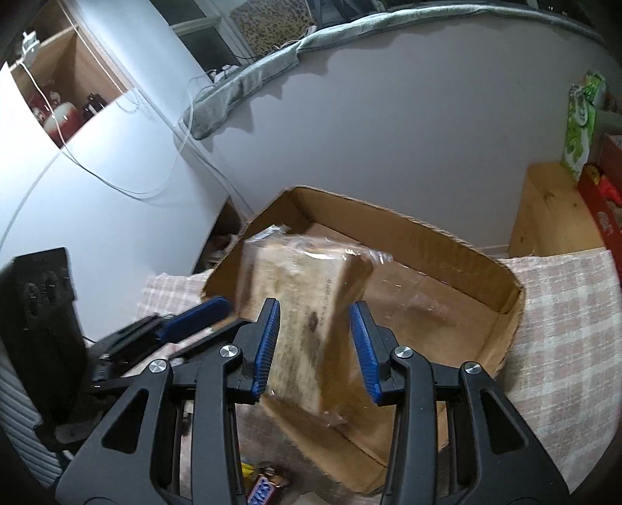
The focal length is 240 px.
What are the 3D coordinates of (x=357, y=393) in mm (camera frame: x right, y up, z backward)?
(37, -120, -166)

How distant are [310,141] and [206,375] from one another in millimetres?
597

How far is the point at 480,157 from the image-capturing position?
47.5 cm

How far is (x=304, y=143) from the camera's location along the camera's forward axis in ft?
1.91

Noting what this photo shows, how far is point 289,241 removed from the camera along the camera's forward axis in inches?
5.75

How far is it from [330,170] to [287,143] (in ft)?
0.45

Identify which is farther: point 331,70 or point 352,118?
point 352,118

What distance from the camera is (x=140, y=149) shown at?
49.1 centimetres

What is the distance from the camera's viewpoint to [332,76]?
0.42 m

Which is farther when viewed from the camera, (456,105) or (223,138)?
(223,138)

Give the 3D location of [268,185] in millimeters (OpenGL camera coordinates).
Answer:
(-139, 190, -736)

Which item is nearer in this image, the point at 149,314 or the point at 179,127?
the point at 149,314

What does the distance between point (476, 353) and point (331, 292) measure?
0.443 ft

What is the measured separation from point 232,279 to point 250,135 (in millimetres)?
474

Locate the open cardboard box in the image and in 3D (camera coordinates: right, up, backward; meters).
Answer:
(501, 279), at (0.128, -0.023, -0.124)

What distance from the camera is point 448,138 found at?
1.536 feet

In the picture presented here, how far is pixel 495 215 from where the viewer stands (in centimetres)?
60.7

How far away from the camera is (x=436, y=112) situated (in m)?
0.42
